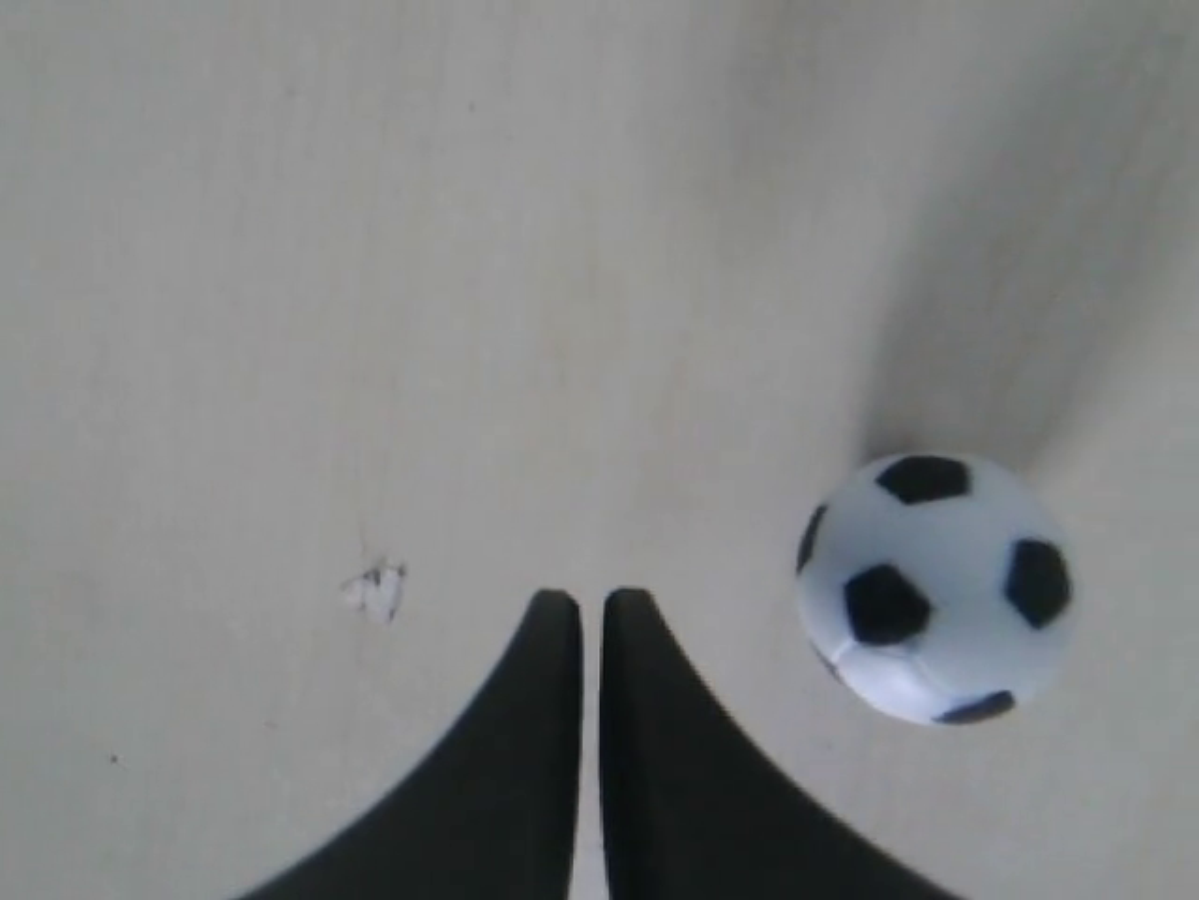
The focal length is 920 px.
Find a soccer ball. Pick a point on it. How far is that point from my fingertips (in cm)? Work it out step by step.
Where the fingertips would meet: at (592, 655), depth ≈ 12.0 cm
Soccer ball: at (933, 570), depth ≈ 10.9 cm
Ahead = object depth − fingertip depth = 10.9 − 12.0 = -1.1 cm
Right of the fingertips ≈ 4.0 cm
Down from the fingertips ≈ -1.3 cm
Total distance = √(ahead² + right² + down²) = √((-1.1)² + 4.0² + (-1.3)²) = 4.3 cm
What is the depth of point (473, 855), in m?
0.063
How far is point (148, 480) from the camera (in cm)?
15.9
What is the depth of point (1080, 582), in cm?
13.8
